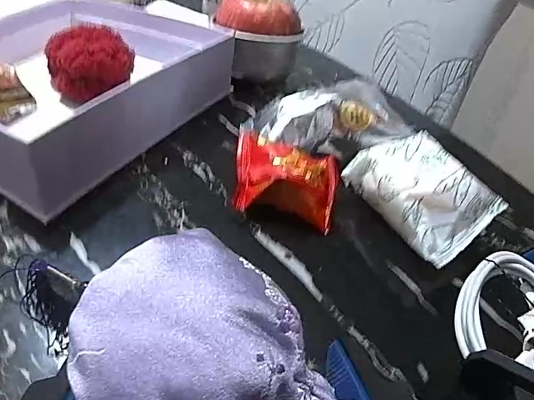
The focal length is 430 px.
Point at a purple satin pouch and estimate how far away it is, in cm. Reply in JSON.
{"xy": [188, 356], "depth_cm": 8.7}
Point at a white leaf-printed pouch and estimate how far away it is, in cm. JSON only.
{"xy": [424, 195], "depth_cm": 24.3}
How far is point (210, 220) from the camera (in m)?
0.267
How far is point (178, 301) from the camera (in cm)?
9.5
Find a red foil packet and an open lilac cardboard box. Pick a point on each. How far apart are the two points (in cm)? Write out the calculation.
Red foil packet: at (286, 180), depth ≈ 25.3 cm
Open lilac cardboard box: at (75, 146), depth ≈ 24.9 cm
Offset across the image ≈ 12.8 cm
Depth offset = 25.3 - 24.9 = 0.4 cm
Total distance = √(offset across the image² + depth offset²) = √(12.8² + 0.4²) = 12.8 cm
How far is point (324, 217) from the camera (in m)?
0.263
